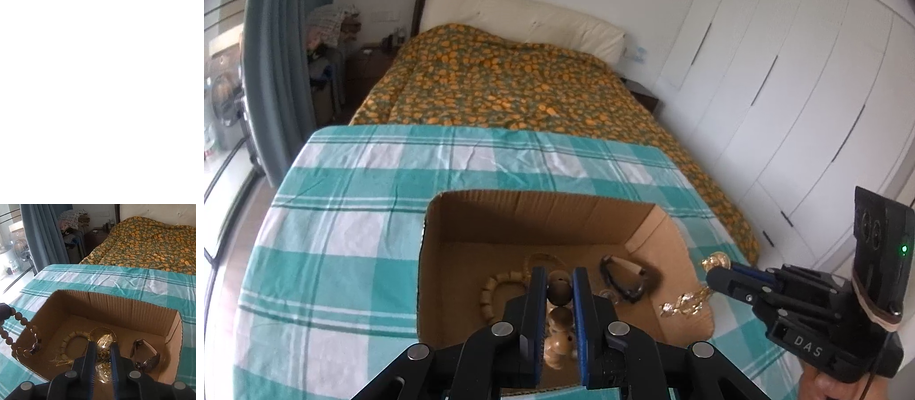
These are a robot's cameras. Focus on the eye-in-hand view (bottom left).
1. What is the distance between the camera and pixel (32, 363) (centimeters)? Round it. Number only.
29
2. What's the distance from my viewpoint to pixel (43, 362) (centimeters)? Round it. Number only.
30
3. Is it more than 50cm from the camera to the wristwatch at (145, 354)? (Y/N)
N
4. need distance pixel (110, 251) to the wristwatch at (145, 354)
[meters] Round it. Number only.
1.33
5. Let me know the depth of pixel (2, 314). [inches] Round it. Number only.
6
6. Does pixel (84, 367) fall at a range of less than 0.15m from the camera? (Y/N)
Y
